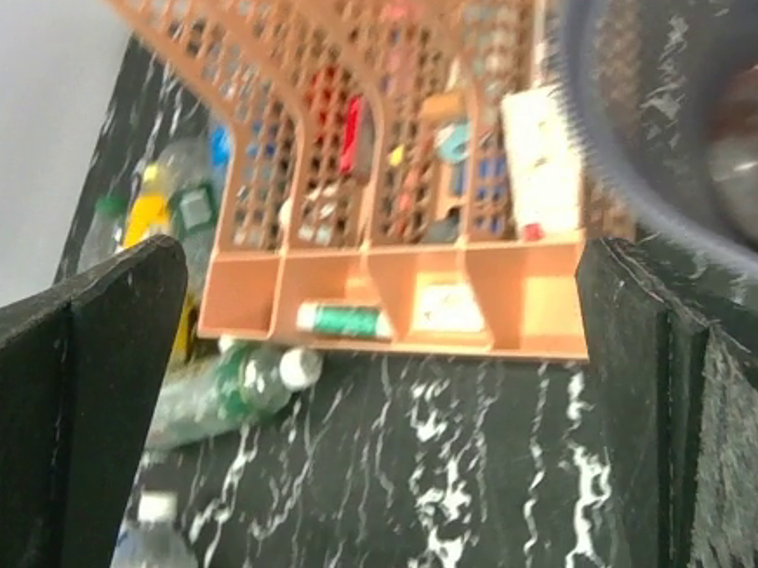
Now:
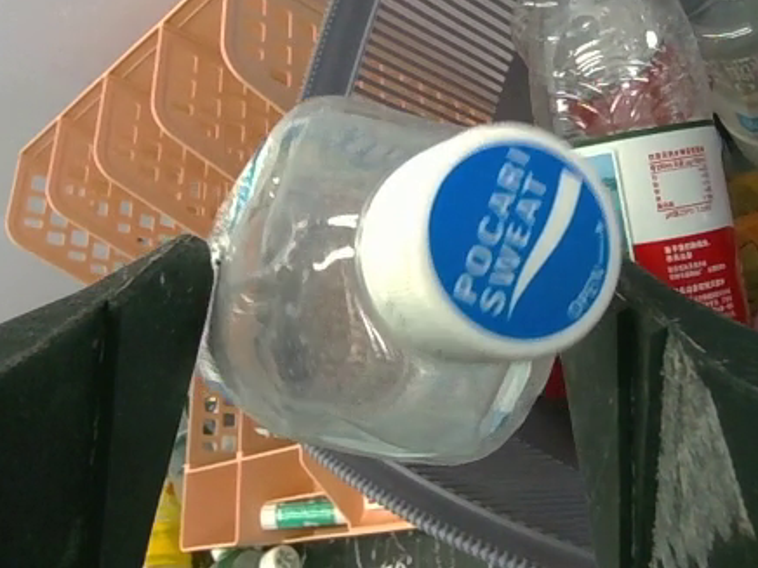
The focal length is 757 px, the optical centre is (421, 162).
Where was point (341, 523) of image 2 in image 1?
[383, 336]
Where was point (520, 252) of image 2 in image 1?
out of view
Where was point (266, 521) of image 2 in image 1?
[303, 321]
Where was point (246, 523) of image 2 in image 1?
[282, 316]
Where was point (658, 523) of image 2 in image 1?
on the gripper
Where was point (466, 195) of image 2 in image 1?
moved
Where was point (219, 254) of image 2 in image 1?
moved
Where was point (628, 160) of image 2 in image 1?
out of view
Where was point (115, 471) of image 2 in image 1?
on the gripper
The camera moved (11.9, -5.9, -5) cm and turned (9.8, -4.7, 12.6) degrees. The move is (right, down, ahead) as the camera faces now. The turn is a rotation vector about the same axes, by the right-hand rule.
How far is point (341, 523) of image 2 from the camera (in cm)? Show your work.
Match in image 1: (383, 336)
Lens distortion: small
With the camera's turn undone = (383, 336) rotated by (-9.8, 4.7, -12.6) degrees = (500, 476)
Parallax in x = 500 - 341 = 159 px
Pixels from centre = 500 - 421 = 79 px
Depth = (focal length · move right - pixels from centre · move ahead) / parallax = (757 · 11.9 - 79 · (-5)) / 159 = (9008.3 - (-395)) / 159 = 9403.3 / 159 = 59.1 cm
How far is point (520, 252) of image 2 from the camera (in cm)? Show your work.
Match in image 1: out of view, so can't triangulate
Depth by eye ≈ 9.0 cm
